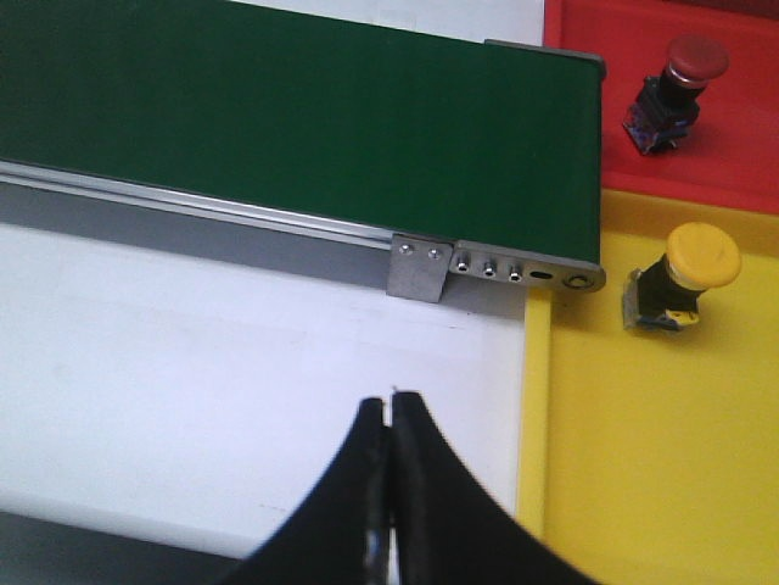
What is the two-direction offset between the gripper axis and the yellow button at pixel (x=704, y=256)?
Go 160 millimeters to the right and 28 millimeters down.
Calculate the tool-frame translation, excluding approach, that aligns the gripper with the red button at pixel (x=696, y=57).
To center the red button at pixel (x=696, y=57) on the tool axis, the gripper moves 189 millimeters to the right and 67 millimeters up.
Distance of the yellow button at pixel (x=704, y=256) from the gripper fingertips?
Close to 258 millimeters.
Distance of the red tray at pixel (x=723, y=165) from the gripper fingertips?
Close to 417 millimeters.
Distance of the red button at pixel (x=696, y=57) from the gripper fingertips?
Close to 365 millimeters.
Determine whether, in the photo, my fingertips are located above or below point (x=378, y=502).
In the photo, the fingertips are above point (x=378, y=502).
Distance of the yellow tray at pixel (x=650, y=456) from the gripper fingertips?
Close to 270 millimeters.
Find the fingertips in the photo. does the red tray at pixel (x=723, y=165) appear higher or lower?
In the photo, the red tray at pixel (x=723, y=165) appears higher than the fingertips.
